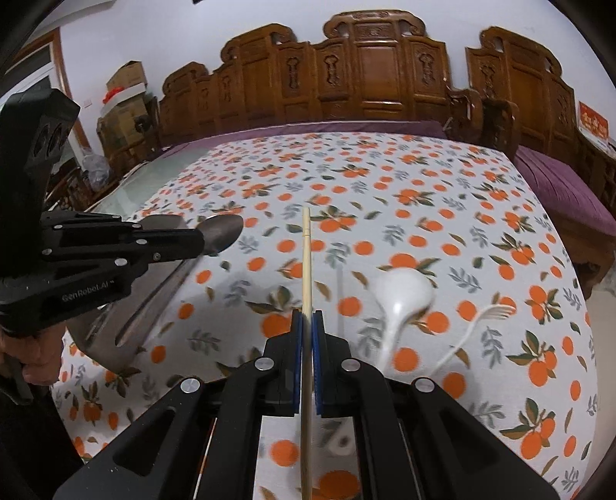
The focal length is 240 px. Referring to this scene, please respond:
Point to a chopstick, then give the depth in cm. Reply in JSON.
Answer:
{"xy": [306, 265], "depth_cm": 14.3}

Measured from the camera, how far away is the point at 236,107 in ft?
4.026

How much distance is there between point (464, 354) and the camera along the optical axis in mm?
146

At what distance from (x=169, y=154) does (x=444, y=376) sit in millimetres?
1791

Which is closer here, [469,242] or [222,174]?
[469,242]

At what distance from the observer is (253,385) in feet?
0.220

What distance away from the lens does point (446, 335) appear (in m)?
0.162

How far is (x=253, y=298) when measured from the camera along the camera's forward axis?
0.225 metres

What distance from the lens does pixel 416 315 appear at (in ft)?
0.594

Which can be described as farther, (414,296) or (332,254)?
(332,254)

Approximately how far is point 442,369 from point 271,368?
0.141 meters

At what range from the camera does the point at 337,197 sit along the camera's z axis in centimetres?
32.4

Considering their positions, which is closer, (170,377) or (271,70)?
(170,377)

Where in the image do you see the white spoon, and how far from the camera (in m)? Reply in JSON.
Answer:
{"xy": [400, 300], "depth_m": 0.186}

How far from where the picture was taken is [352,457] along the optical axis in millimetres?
114

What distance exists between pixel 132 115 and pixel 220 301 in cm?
214.2

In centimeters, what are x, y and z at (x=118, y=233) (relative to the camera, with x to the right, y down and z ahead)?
(-12.3, -1.7, 11.8)

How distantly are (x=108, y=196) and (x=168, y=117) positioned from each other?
4.007 ft

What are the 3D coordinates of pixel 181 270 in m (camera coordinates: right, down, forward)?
(-0.151, 0.014, 0.257)
